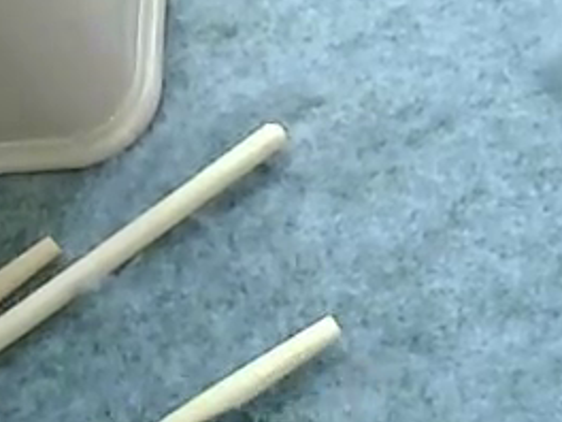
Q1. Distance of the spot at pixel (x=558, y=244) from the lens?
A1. The camera is 18.1 cm from the spot at pixel (x=558, y=244).

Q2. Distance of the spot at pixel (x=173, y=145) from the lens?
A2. The camera is 20.9 cm from the spot at pixel (x=173, y=145).

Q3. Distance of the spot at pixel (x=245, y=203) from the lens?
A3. The camera is 19.8 cm from the spot at pixel (x=245, y=203).

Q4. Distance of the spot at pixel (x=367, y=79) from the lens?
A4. The camera is 20.8 cm from the spot at pixel (x=367, y=79).

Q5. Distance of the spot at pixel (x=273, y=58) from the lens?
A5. The camera is 21.5 cm from the spot at pixel (x=273, y=58).

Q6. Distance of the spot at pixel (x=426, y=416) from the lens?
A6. The camera is 17.0 cm from the spot at pixel (x=426, y=416).

